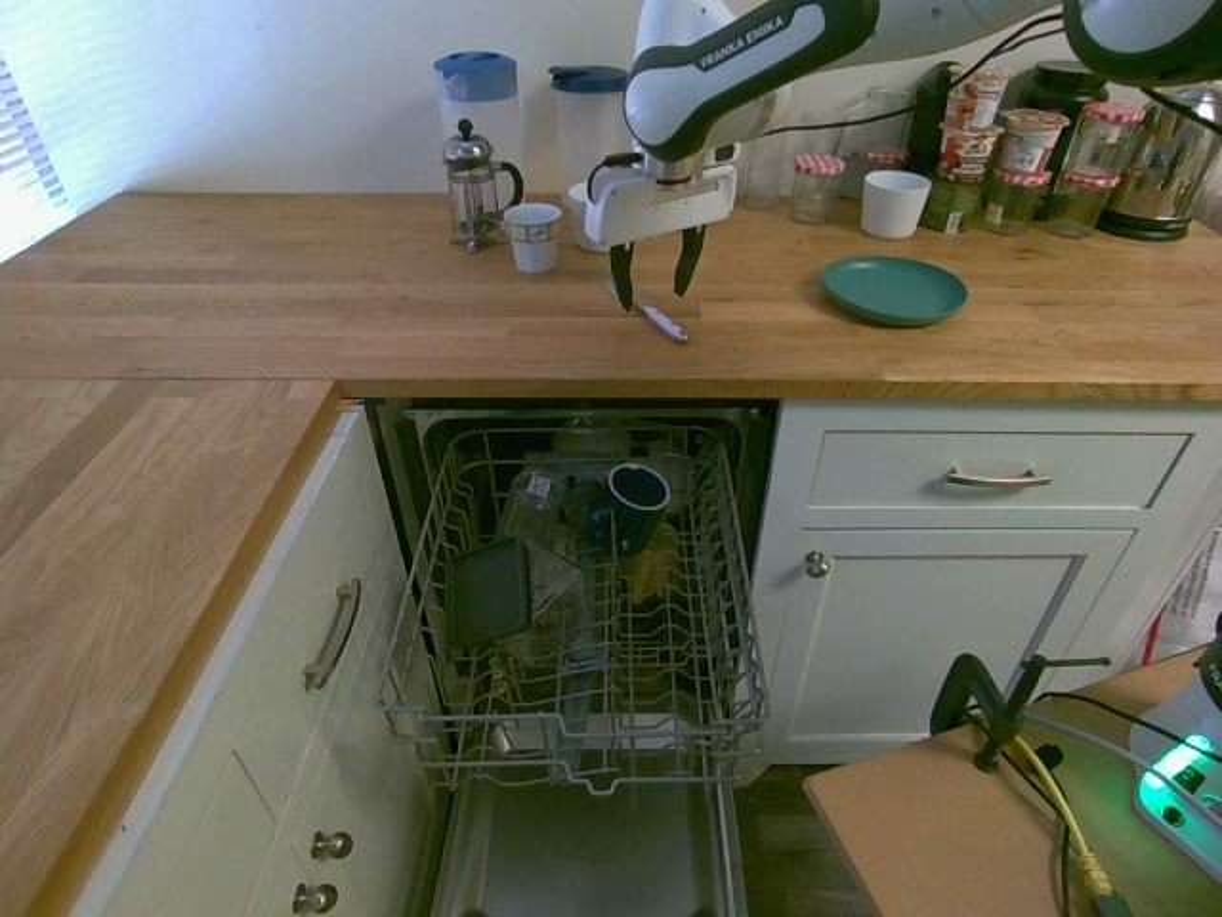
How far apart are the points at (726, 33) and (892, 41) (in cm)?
13.2
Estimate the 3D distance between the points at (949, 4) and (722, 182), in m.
0.386
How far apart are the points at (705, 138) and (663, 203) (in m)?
0.184
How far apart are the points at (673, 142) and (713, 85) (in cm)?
6.4
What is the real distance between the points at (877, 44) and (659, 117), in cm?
19.3
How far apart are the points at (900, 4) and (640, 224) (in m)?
0.378
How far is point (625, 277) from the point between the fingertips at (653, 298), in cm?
7.3
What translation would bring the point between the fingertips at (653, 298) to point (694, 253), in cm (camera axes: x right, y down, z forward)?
4.9, -5.3, -2.3
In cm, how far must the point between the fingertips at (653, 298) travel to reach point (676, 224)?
10.8
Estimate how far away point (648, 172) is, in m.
0.844
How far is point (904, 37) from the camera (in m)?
0.568
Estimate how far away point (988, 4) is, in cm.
53.2
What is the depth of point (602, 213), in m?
0.845
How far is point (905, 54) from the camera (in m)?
0.590
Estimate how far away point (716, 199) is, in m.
0.923
